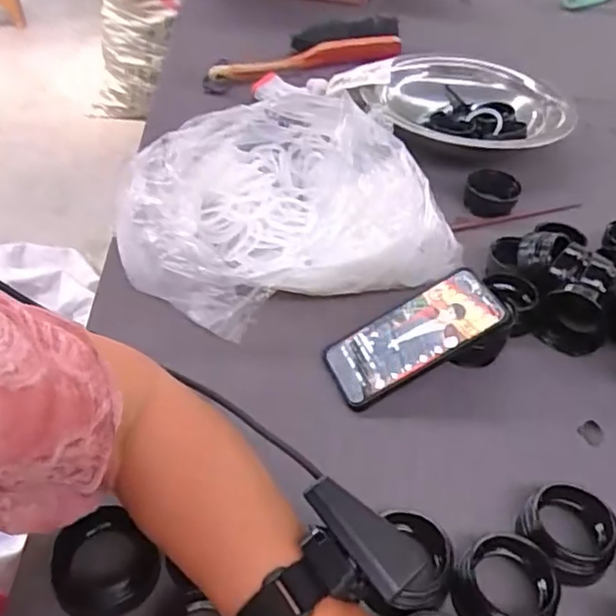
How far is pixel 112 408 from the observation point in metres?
0.333

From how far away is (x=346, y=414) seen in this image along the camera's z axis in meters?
0.533

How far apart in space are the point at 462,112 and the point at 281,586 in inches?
34.47

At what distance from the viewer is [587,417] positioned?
0.554 metres

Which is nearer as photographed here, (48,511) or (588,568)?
(48,511)

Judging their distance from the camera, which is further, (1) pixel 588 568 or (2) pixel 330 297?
(2) pixel 330 297

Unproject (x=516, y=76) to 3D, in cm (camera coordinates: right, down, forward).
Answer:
(33.1, -36.7, 98.1)

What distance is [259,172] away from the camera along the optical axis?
2.312 ft

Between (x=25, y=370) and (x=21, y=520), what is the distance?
0.431ft

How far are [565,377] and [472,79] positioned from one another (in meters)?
0.599

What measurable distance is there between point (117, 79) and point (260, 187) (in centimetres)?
198.9

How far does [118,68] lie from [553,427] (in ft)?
7.506

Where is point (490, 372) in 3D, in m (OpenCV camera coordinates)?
(0.172, 0.060, 0.582)

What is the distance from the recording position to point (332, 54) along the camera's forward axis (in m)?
1.135

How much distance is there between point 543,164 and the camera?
819 mm

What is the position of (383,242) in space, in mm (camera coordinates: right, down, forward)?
(73, -63, 592)

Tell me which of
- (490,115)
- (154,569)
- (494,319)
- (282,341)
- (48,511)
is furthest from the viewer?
(490,115)

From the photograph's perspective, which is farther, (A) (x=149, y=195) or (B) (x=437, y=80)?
(B) (x=437, y=80)

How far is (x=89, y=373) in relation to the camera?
330 millimetres

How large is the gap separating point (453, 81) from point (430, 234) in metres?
0.486

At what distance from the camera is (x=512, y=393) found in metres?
0.568

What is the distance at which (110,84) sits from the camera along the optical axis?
7.915 feet

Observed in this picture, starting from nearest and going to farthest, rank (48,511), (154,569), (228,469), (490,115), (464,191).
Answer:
1. (228,469)
2. (48,511)
3. (154,569)
4. (464,191)
5. (490,115)
